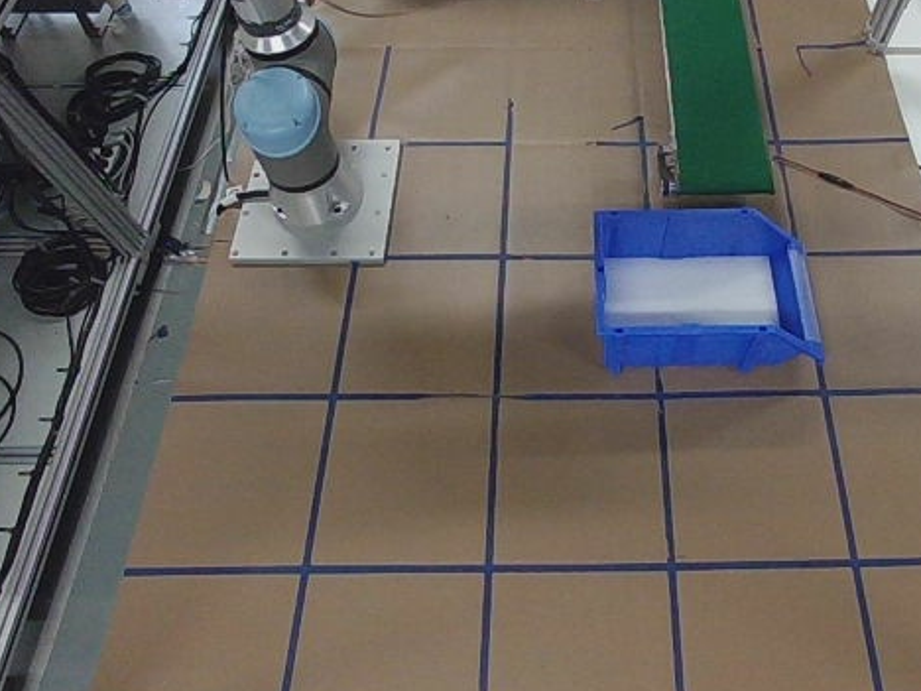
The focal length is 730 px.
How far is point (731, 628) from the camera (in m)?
0.908
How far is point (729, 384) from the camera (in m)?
1.067
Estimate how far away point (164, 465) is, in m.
1.016
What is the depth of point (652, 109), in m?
1.335
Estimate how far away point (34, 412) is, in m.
1.758
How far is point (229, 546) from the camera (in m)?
0.960
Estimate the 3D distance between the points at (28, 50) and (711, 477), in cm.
260.6
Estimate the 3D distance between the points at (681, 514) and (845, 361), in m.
0.343
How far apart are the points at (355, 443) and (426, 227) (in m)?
0.379
